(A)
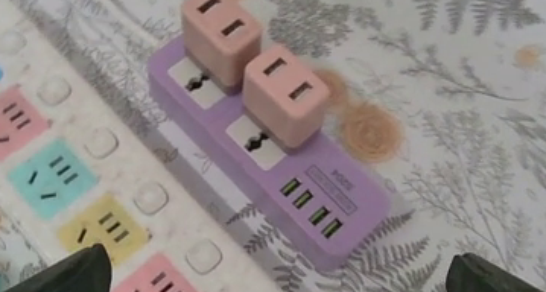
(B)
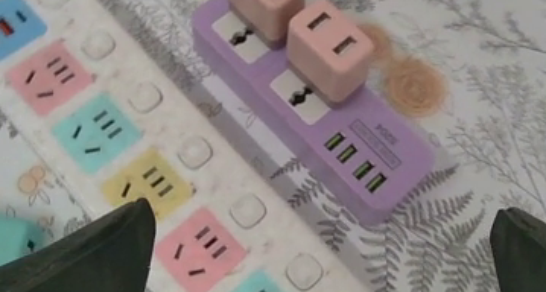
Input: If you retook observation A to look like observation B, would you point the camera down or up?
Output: down
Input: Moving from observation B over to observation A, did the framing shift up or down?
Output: up
